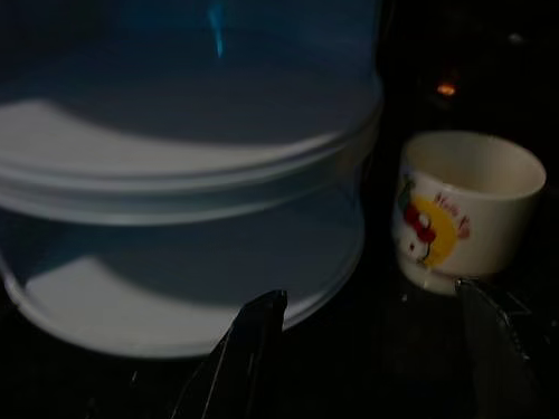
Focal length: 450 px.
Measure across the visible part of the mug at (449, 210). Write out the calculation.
True size ≈ 8.9 cm
Edges: (396, 201), (525, 225)
Apparent size = √((525 − 396)² + (225 − 201)²) = 131 px
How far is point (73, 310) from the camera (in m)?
0.26
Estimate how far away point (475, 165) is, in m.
0.35
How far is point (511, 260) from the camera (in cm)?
34.3
